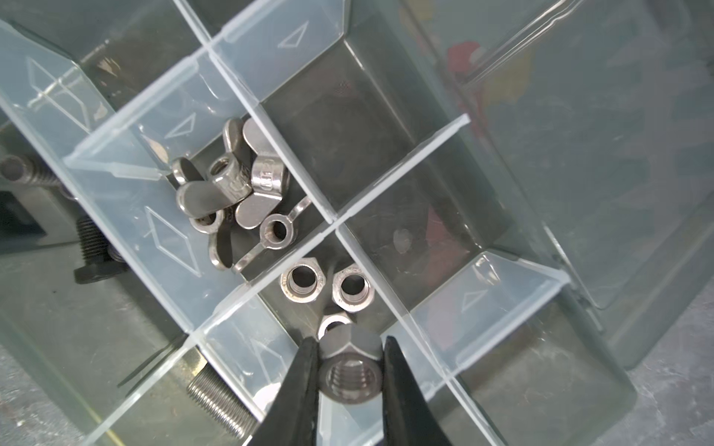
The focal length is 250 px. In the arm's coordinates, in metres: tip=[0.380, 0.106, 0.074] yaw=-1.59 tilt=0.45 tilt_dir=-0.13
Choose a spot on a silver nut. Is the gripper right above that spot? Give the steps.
Silver nut: at (303, 279)
Where the gripper would land: (348, 356)
Error right in the picture ~ -0.023 m
Error up in the picture ~ 0.014 m
Picture right, in the arm's axes = (cos(yaw), sin(yaw)) = (cos(-1.59), sin(-1.59)) = (-0.019, -1.000)
Picture up, in the arm's axes = (-sin(yaw), cos(yaw)) = (1.000, -0.019)
Move = error right * picture right + error up * picture up = -0.023 * (-0.019, -1.000) + 0.014 * (1.000, -0.019) = (0.014, 0.023) m
Goal = tip + move = (0.380, 0.106) + (0.014, 0.023) = (0.394, 0.129) m
Distance to move = sqrt(0.014**2 + 0.023**2) = 0.027 m
Lined up (within 0.02 m)? 0.027 >= 0.02, so no
